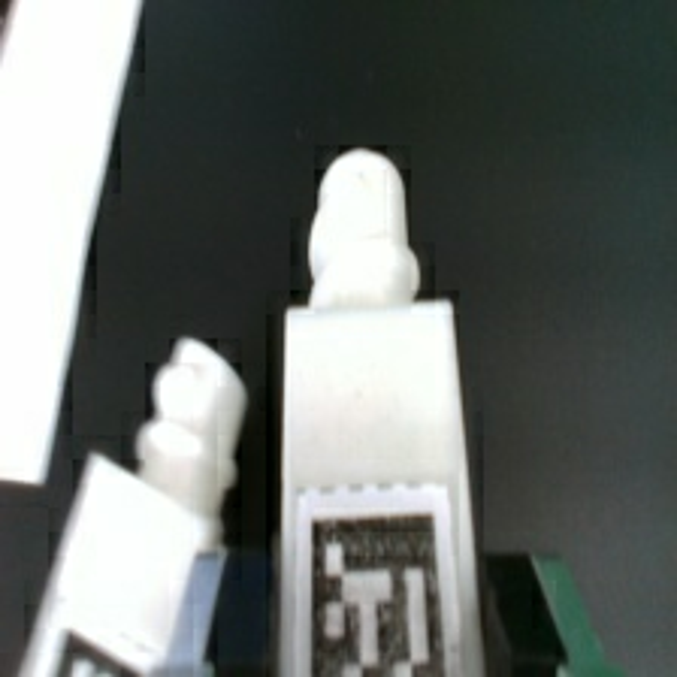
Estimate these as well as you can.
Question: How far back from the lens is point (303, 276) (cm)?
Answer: Close to 16.4 cm.

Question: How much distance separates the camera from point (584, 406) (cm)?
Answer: The camera is 15.4 cm from point (584, 406).

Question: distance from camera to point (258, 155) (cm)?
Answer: That's 17.8 cm.

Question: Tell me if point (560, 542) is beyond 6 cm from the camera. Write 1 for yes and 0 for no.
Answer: 1

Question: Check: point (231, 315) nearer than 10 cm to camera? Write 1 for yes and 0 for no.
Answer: 0

